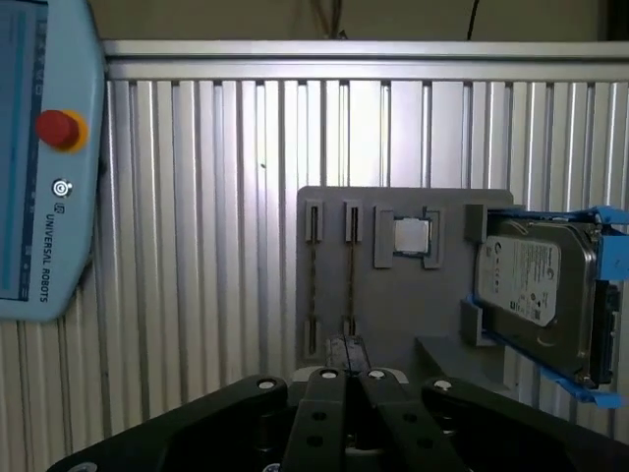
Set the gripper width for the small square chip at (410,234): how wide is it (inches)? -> ~1.3in
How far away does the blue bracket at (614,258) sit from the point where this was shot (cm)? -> ~22.1cm
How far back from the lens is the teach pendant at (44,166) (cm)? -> ~33.4cm
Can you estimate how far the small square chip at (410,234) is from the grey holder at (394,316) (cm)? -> ~8.1cm
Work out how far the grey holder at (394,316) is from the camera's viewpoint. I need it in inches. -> ~14.8in
